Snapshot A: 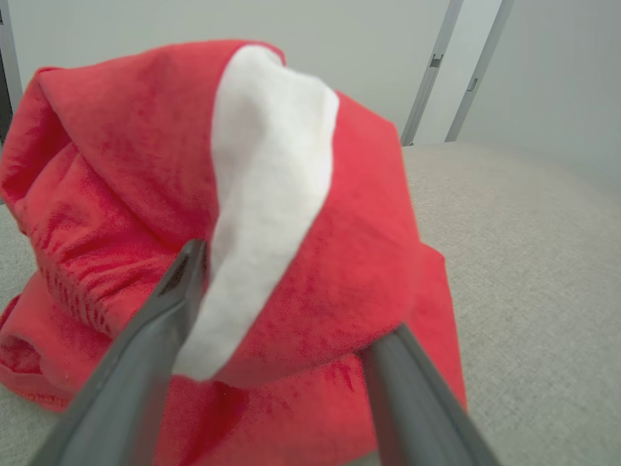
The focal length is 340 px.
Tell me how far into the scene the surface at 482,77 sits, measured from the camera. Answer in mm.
1064

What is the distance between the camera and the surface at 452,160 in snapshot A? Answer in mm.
545

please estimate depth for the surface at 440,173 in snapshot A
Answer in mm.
478

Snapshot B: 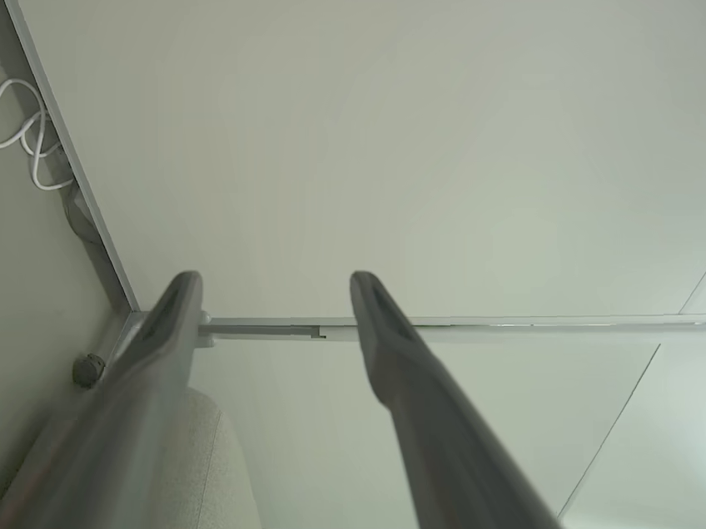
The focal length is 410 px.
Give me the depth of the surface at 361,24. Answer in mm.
577

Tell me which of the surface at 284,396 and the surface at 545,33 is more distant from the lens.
surface at 284,396

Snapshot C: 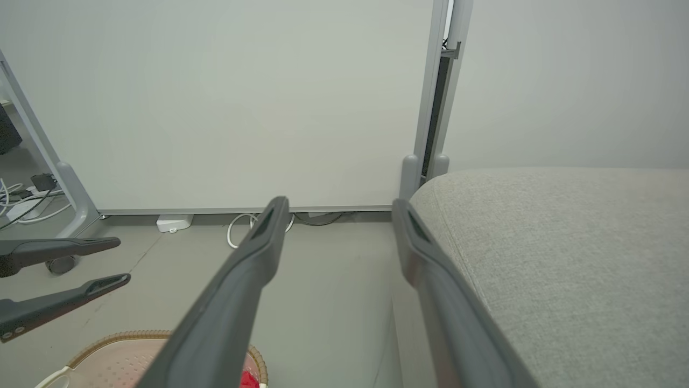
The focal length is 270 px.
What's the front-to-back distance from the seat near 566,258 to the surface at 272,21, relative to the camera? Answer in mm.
299

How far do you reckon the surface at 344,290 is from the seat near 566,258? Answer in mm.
488

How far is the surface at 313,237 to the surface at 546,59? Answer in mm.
727

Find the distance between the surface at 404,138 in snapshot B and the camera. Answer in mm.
683

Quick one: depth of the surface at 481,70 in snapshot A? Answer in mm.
1058

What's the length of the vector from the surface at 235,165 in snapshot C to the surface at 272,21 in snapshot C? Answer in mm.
361

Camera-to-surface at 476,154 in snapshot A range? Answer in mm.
609

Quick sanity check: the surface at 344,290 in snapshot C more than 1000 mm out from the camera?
no

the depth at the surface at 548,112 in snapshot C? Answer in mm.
628

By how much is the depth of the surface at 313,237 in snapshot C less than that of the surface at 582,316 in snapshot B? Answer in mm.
144

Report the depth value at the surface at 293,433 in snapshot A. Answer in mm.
114

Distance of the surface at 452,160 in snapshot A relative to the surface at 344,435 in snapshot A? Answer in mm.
504

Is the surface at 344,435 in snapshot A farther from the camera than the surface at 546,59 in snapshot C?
no

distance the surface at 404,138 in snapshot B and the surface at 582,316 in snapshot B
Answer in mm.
571

